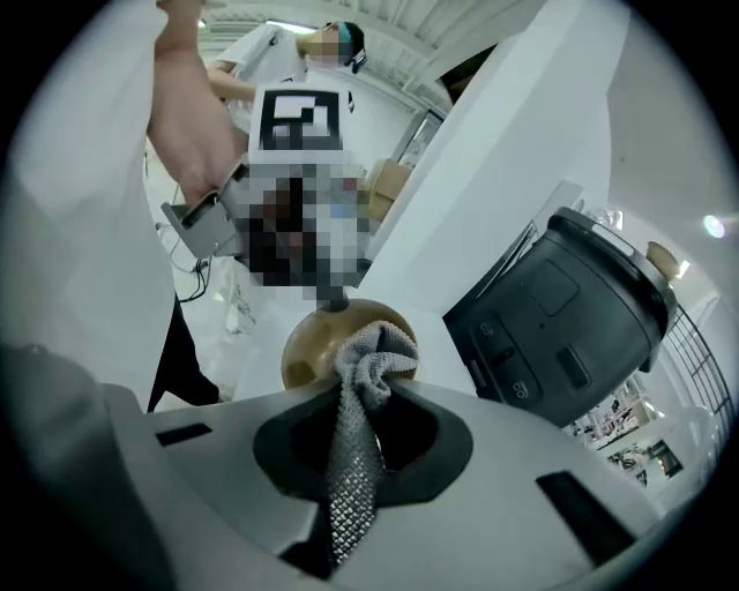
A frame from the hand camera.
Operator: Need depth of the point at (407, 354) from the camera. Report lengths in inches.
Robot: 4.5 inches
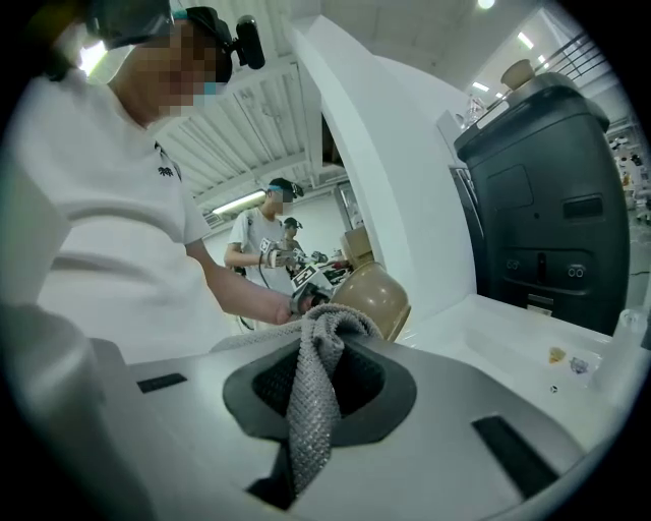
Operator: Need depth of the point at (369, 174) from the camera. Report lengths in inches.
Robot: 18.6 inches
